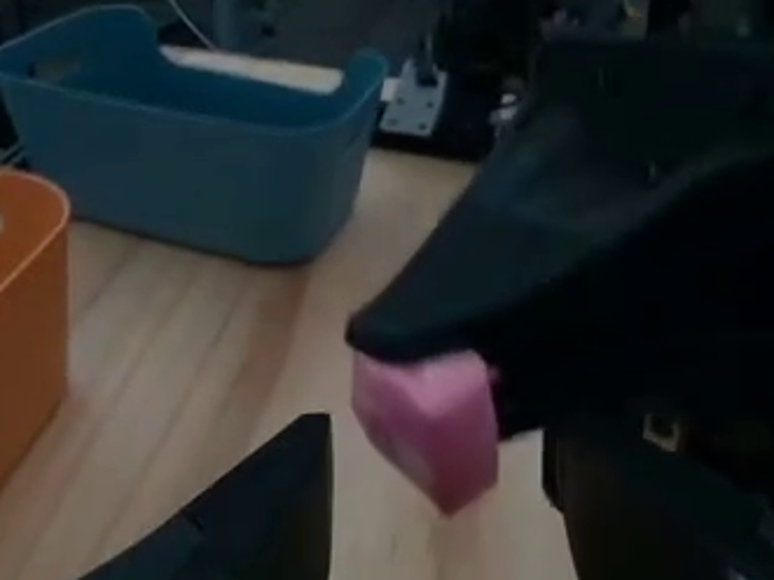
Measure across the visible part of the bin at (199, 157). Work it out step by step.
Physical size ≈ 26.1 cm
Opposite edges: (4, 99), (361, 166)
Apparent size = √((361 − 4)² + (166 − 99)²) = 363 px
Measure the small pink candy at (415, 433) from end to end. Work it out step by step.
Physical size ≈ 1.8 cm
Opposite edges: (365, 433), (496, 433)
Apparent size = 496 − 365 = 131 px
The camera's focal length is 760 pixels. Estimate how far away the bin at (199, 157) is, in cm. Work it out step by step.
Depth = focal length × physical size ÷ apparent size = 760 × 26.1 ÷ 363 = 54.6 cm
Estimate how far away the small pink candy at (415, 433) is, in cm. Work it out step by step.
Depth = focal length × physical size ÷ apparent size = 760 × 1.8 ÷ 131 = 10.4 cm
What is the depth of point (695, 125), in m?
0.123
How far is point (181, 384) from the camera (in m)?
0.467
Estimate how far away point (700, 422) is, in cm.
13.9
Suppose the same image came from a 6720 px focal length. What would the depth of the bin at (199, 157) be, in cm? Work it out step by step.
Depth = focal length × physical size ÷ apparent size = 6720 × 26.1 ÷ 363 = 483.2 cm
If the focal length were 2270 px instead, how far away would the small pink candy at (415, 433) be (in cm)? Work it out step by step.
Depth = focal length × physical size ÷ apparent size = 2270 × 1.8 ÷ 131 = 31.2 cm
